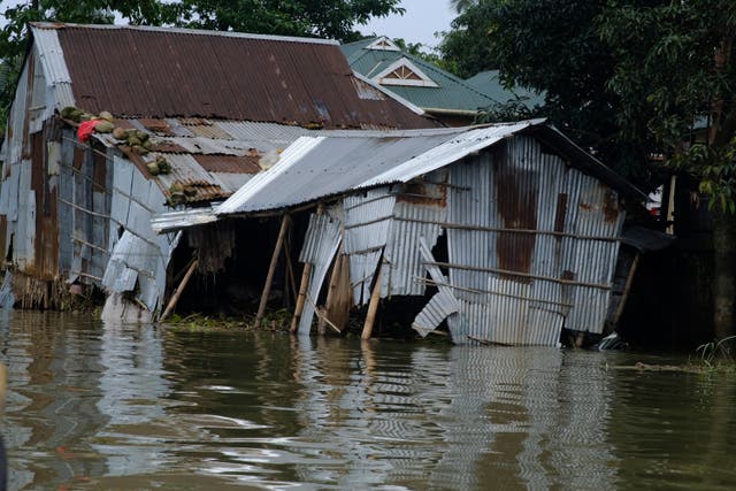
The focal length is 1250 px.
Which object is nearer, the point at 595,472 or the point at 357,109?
the point at 595,472

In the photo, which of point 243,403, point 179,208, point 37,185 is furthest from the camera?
point 37,185

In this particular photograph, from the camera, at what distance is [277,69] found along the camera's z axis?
2895 centimetres

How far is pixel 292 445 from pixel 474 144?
11.3 meters

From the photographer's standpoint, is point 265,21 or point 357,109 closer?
point 357,109

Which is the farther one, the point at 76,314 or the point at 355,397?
the point at 76,314

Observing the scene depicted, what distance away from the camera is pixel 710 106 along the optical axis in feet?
58.0

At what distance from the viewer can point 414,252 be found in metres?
18.3

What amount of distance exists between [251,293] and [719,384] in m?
11.6

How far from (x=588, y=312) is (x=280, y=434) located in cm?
1202

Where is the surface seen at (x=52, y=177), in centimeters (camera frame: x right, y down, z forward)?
(-665, -143, 2636)

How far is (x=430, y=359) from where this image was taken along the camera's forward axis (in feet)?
49.9

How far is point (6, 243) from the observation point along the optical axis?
29781 millimetres

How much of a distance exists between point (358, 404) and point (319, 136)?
574 inches

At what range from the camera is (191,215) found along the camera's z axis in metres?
20.9

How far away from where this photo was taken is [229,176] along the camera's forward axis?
22.8 metres

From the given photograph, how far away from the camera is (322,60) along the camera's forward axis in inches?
1171

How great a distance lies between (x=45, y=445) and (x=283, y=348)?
8.53m

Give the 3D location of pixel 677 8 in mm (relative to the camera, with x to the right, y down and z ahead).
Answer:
(4279, -3271, 17266)

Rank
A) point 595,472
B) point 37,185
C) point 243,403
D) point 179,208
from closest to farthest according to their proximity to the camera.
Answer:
point 595,472 → point 243,403 → point 179,208 → point 37,185

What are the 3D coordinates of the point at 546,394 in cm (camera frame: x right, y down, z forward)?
(161, 135, 1127)

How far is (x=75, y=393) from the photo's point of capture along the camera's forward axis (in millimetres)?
9969

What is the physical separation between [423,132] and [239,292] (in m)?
4.69
